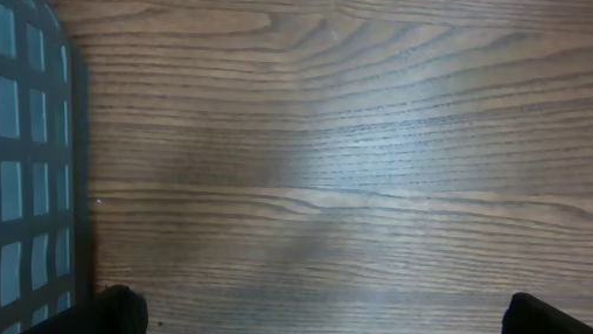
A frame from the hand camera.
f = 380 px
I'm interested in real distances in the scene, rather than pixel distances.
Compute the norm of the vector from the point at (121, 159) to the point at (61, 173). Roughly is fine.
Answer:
The vector from the point at (121, 159) to the point at (61, 173) has a length of 55 mm.
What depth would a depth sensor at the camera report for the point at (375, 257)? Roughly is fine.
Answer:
The estimated depth of the point at (375, 257) from the camera is 265 mm.
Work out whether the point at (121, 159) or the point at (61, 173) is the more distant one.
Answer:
When the point at (121, 159) and the point at (61, 173) are compared by camera distance, the farther is the point at (121, 159).
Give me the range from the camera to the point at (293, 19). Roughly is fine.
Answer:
The distance from the camera to the point at (293, 19) is 270 mm.
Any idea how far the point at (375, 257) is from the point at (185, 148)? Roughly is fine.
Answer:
The estimated distance from the point at (185, 148) to the point at (375, 257) is 154 mm.
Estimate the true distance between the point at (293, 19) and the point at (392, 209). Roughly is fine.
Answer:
The real-world distance between the point at (293, 19) and the point at (392, 209) is approximately 152 mm.
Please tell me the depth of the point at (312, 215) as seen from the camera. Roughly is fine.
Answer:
In this image, the depth of the point at (312, 215) is roughly 267 mm.
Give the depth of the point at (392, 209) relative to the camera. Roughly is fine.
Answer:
From the lens, the point at (392, 209) is about 266 mm away.
